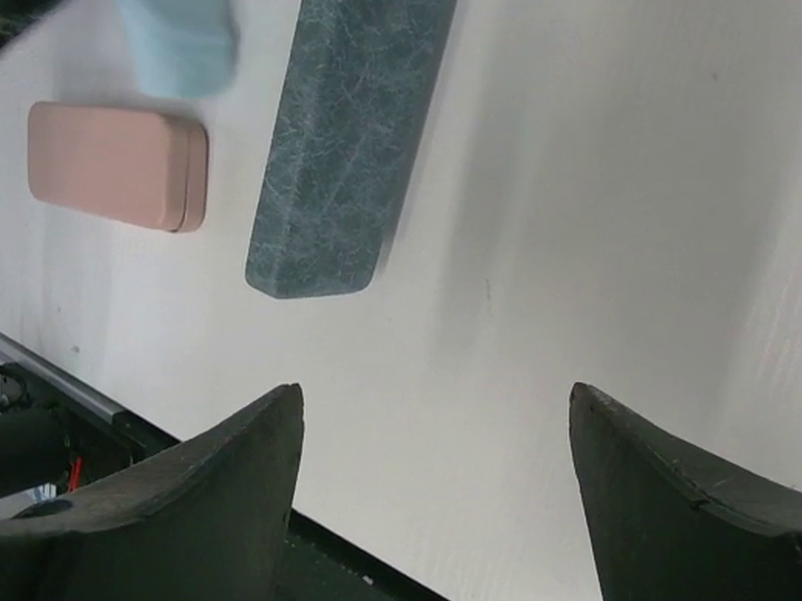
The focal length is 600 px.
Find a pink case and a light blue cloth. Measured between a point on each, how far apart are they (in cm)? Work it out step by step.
Pink case: pixel (128, 165), depth ≈ 37.0 cm
Light blue cloth: pixel (173, 2), depth ≈ 35.4 cm
Gap in the image plane ≈ 9.8 cm
Depth gap = 37.0 − 35.4 = 1.6 cm
Total distance = √(gap in the image plane² + depth gap²) = √(9.8² + 1.6²) = 9.9 cm
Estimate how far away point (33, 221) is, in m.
0.500
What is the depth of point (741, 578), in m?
0.064
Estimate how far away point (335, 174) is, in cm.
24.0
